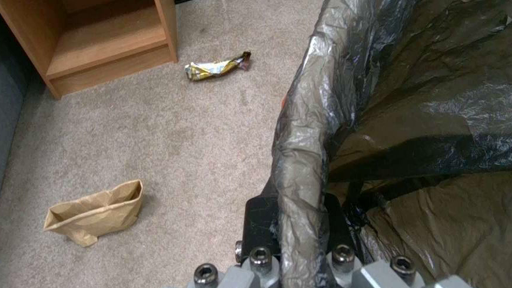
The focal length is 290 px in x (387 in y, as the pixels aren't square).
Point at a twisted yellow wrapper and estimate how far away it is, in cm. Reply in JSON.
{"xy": [215, 66], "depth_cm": 91.6}
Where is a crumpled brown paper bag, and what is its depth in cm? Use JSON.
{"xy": [98, 212], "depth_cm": 63.6}
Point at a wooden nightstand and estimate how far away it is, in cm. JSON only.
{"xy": [95, 23], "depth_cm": 104.7}
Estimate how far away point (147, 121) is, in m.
0.857
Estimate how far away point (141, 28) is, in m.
0.995
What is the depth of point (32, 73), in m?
1.018
